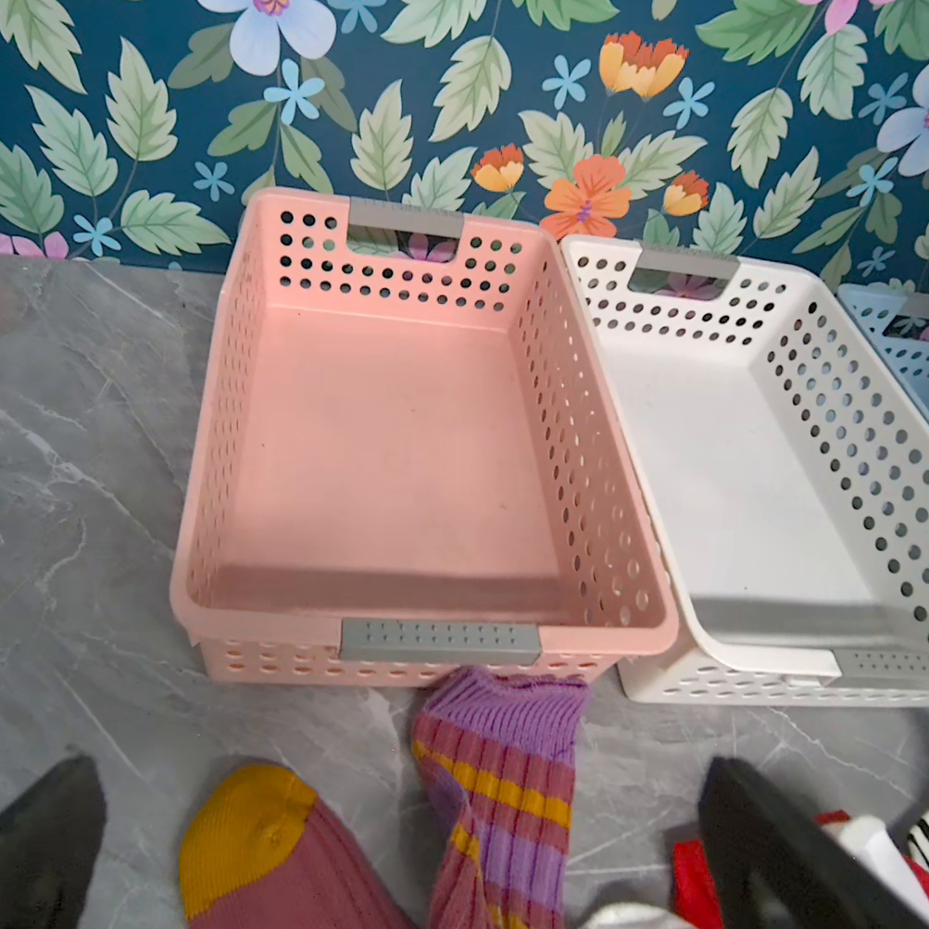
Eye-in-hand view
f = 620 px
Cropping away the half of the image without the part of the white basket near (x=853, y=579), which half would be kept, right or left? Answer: right
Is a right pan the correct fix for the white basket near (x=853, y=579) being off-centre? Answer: yes
